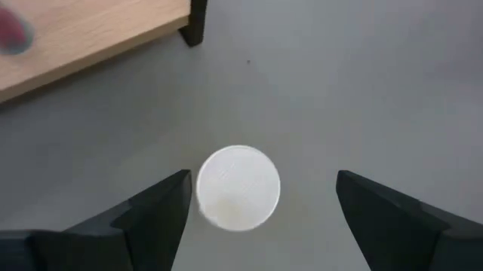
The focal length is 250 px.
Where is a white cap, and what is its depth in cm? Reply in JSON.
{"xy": [239, 187], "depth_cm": 13.5}
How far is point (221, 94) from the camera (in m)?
0.200
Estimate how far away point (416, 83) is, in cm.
24.3
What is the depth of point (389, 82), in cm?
23.6
